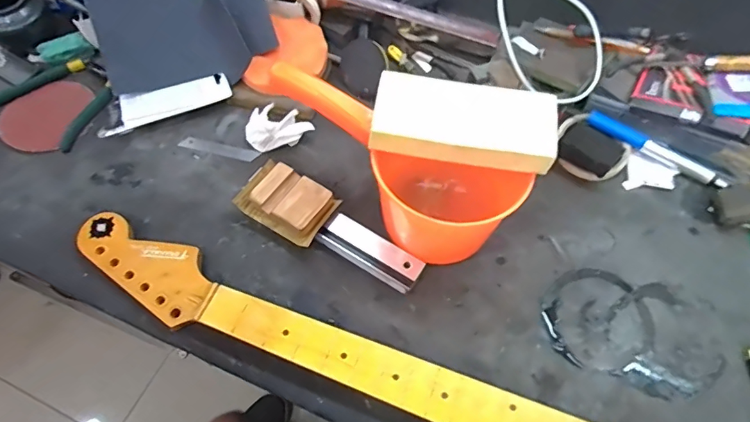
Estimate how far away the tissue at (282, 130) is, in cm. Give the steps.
Edge pixels: (245, 138), (312, 123)
True size ≈ 8.7 cm
Apparent size = √((312 - 245)² + (138 - 123)²) = 69 px
Focal length ≈ 480 px
Distance = focal length × true size / apparent size = 480 × 8.7 / 69 = 60.5 cm
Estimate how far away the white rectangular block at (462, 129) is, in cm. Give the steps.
Edge pixels: (373, 110), (558, 138)
True size ≈ 17.7 cm
Apparent size = √((558 - 373)² + (138 - 110)²) = 187 px
Distance = focal length × true size / apparent size = 480 × 17.7 / 187 = 45.4 cm
